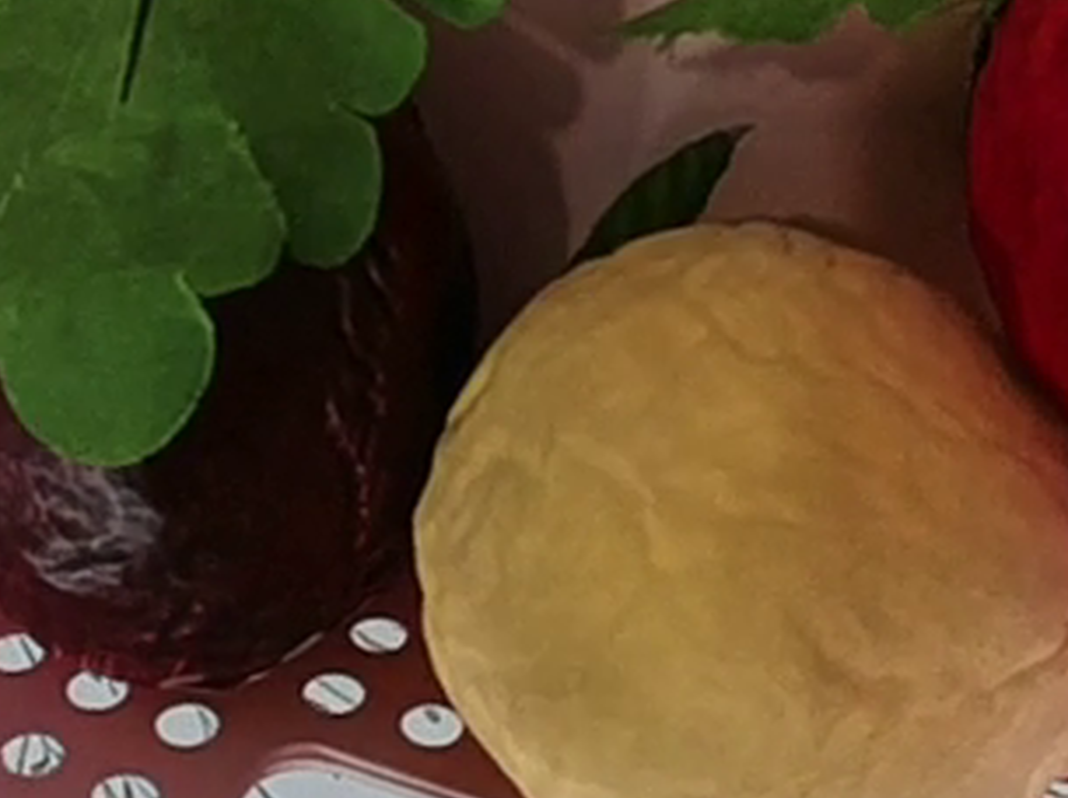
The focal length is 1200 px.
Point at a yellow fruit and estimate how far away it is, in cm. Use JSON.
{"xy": [789, 607], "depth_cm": 9.9}
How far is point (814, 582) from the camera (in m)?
0.10
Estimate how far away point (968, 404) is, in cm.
10.8
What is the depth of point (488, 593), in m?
0.11
